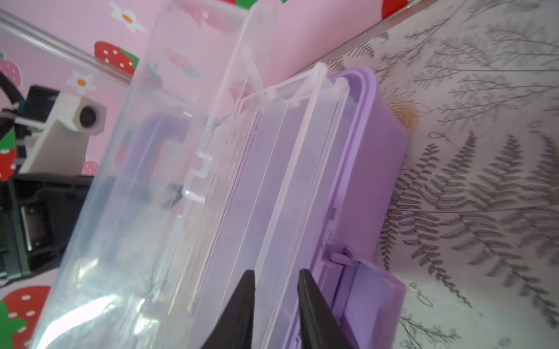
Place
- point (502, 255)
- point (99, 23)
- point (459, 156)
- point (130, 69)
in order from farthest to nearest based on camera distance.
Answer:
point (130, 69) → point (99, 23) → point (459, 156) → point (502, 255)

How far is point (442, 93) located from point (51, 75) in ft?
2.818

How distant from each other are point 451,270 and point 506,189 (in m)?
0.054

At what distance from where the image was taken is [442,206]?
0.437 feet

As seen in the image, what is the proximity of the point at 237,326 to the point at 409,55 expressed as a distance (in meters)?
0.240

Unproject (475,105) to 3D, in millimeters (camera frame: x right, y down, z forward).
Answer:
(138, -42, 136)

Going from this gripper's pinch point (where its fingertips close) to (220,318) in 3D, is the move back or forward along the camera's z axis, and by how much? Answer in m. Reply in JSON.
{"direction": "back", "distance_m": 0.029}

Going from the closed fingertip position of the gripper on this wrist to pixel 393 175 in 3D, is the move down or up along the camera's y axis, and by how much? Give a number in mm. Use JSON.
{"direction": "up", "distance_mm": 47}

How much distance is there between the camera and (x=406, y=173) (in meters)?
0.158

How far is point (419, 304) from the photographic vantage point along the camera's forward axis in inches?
5.01

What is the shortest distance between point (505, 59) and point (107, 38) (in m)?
0.691

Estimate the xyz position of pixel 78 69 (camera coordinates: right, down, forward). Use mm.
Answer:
(-570, -271, 562)

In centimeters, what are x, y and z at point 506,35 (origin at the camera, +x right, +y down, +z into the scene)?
(15.8, -8.7, 13.4)

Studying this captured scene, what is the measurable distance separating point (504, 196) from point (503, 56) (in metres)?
0.091

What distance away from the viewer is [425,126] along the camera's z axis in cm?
15.7

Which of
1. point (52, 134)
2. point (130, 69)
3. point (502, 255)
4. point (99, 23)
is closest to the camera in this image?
point (502, 255)

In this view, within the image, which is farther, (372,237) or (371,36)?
(371,36)

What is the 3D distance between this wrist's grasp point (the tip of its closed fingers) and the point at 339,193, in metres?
0.056

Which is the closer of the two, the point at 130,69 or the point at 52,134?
the point at 52,134

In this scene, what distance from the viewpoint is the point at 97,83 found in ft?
1.928

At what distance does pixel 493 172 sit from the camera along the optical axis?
4.69 inches

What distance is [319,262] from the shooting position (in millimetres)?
104

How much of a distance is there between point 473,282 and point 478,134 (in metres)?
0.087

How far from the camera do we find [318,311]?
0.221 feet

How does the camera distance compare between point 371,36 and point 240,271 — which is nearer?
point 240,271

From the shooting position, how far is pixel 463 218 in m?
0.123

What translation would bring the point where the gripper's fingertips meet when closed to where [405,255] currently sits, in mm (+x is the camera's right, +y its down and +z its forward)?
(94, 7, 47)
